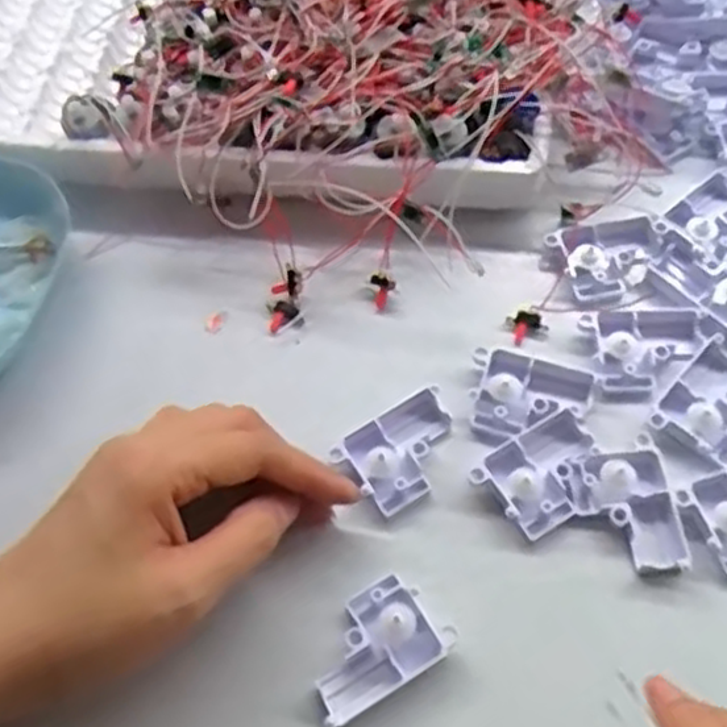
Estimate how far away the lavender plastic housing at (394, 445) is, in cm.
36.3
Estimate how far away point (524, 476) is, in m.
0.348
